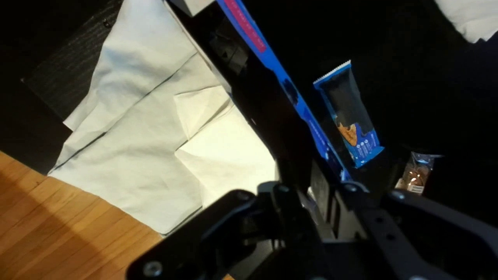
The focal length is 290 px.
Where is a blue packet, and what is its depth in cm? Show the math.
Pixel: (349, 116)
Endpoints: (330, 71), (374, 157)
Size in the image = √((374 - 330)² + (157 - 71)²) = 97 px
Actual size ≈ 13.3 cm
Depth = focal length · actual size / size in the image = 290 · 13.3 / 97 = 39.8 cm
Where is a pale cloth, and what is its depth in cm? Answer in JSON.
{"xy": [128, 128], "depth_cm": 32.7}
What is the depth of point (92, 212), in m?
1.253
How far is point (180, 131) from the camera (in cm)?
34.0
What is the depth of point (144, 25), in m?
0.303
